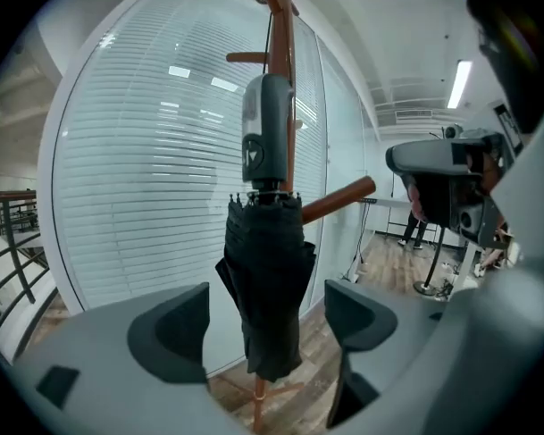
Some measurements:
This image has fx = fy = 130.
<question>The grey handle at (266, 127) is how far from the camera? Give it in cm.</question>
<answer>Maybe 8.0 cm.</answer>
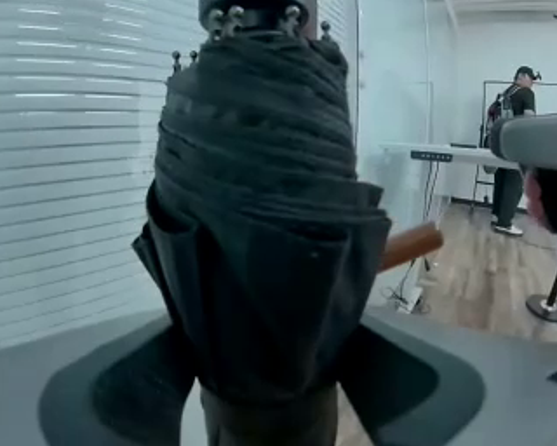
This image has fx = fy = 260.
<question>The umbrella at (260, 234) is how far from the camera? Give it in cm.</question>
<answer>Maybe 5.8 cm.</answer>
